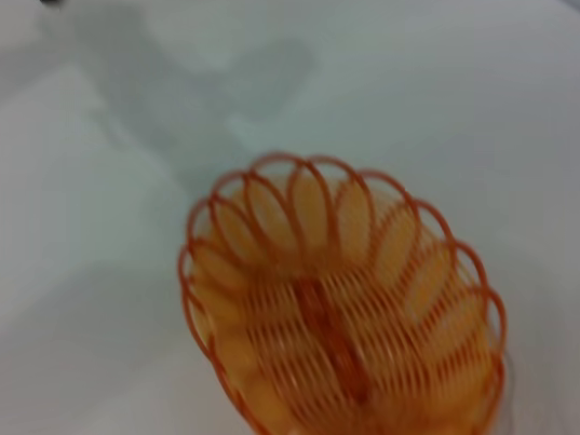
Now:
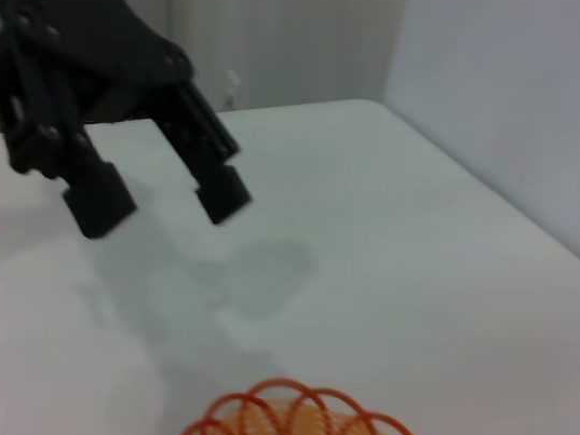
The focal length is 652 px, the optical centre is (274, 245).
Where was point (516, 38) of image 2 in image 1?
out of view
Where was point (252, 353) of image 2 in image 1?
[257, 148]
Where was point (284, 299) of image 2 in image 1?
[284, 95]
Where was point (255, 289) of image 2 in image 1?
[255, 90]
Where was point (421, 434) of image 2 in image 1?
[421, 196]
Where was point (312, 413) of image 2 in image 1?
[310, 182]
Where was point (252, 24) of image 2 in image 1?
out of view
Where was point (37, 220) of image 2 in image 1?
[36, 54]
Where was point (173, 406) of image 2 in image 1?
[190, 202]
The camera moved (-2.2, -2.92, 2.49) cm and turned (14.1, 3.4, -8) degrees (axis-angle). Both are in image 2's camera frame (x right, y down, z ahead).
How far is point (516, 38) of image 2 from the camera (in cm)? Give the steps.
Match in image 1: out of view, so can't triangulate
Depth by eye ~ 56.7 cm
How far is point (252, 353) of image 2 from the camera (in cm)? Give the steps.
Match in image 1: (257, 148)
Lens distortion: small
With the camera's turn undone = (257, 148) rotated by (-14.1, -3.4, 8) degrees = (221, 305)
Shift in y = 305 - 353 = -48 px
Pixels from centre = 305 - 245 = 60 px
Depth = (focal length * move down - pixels from centre * move ahead) / shift = (652 * (-2.92) - 60 * 2.49) / (-48) = (-1903.84 - 149.4) / (-48) = -2053.24 / (-48) = 42.8 cm
